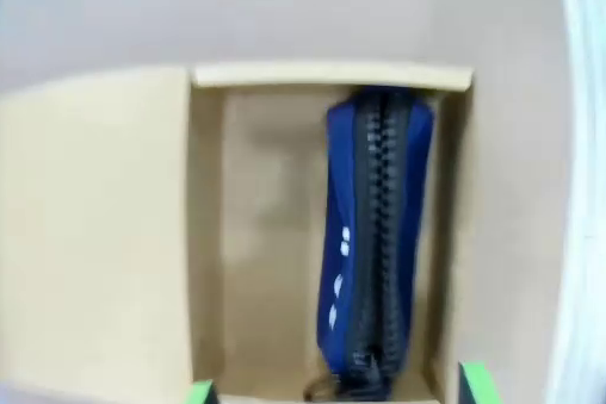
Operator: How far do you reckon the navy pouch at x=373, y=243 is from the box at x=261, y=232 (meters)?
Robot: My estimate is 0.123m.
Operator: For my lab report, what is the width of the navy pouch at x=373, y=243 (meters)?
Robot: About 0.060m, judging by the image.
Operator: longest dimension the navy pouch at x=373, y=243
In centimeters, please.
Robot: About 20.9cm.
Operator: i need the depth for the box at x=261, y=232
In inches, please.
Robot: Maybe 13.9in.
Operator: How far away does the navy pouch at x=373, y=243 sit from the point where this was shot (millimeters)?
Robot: It's about 263mm away.
